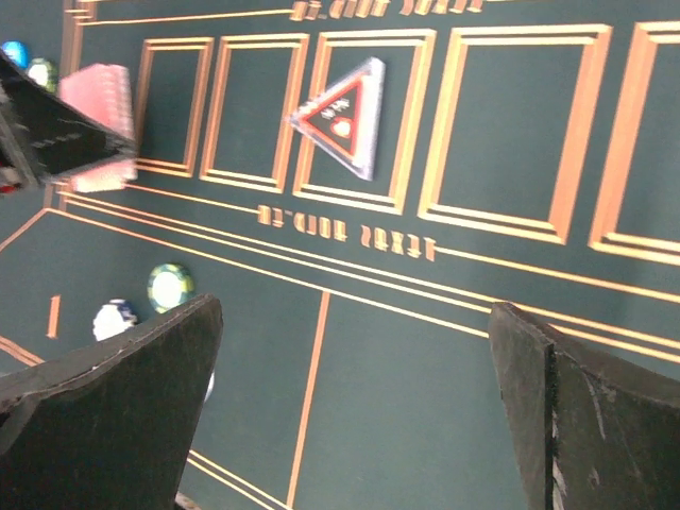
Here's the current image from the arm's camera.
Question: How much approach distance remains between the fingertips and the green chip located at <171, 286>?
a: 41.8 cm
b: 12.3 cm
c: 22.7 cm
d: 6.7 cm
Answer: b

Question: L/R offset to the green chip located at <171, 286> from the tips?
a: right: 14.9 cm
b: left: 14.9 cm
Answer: b

